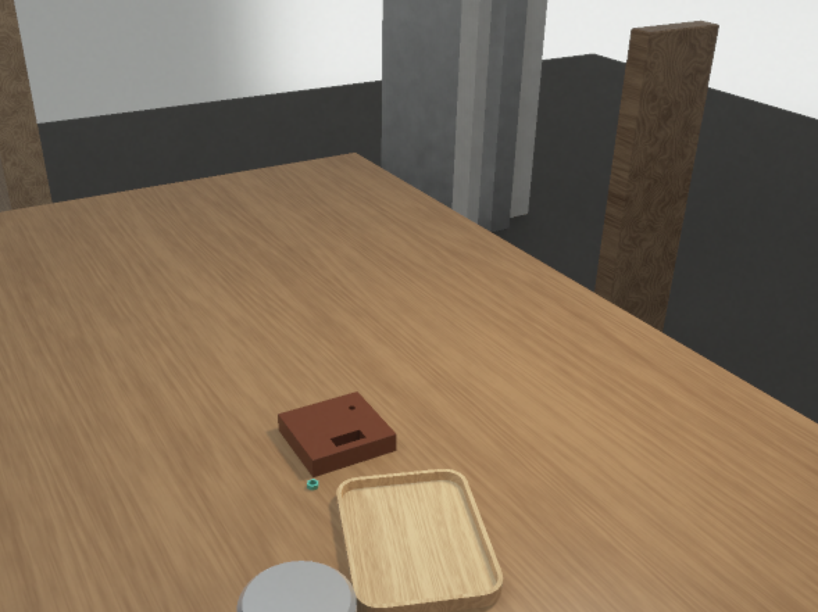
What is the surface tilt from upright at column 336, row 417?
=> 90°
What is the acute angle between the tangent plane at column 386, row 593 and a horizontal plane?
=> 0°
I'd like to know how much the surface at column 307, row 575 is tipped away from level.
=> 0°
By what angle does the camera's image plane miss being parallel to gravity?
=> 28°
